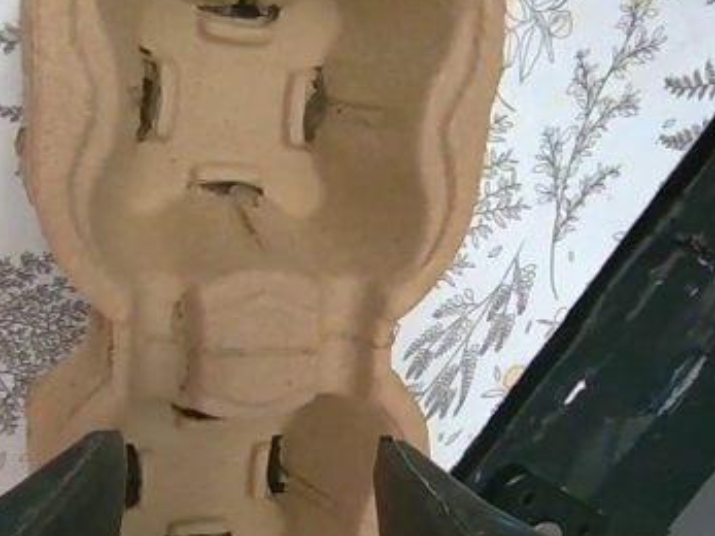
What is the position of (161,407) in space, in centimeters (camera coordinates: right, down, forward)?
(-5.6, 3.9, 22.4)

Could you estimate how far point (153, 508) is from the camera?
23.2 cm

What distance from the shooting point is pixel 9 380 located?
23.8 centimetres

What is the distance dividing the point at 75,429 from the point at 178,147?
7.8 cm

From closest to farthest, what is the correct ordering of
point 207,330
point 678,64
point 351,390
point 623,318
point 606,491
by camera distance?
1. point 207,330
2. point 351,390
3. point 678,64
4. point 623,318
5. point 606,491

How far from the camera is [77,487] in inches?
4.18

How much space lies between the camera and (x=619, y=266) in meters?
0.334

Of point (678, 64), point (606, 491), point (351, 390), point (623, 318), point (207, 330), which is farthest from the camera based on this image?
point (606, 491)

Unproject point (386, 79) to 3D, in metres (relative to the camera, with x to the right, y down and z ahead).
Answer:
(0.006, -0.046, 0.207)

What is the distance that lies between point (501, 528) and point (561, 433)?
0.262m

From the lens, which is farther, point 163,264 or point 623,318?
point 623,318

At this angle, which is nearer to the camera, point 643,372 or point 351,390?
point 351,390

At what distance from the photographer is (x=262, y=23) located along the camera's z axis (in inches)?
8.49

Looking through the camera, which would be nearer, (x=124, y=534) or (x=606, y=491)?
(x=124, y=534)

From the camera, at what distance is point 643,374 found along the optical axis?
35.4 cm

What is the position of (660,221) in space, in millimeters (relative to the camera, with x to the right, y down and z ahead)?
(117, -17, 335)

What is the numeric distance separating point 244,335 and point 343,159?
2.36 inches

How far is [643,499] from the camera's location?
379 mm

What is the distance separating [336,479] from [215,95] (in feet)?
0.366

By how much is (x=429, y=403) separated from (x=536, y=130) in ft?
0.342

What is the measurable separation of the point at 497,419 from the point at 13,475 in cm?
18.9

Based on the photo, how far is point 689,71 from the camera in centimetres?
31.2

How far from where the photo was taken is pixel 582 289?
32.2cm
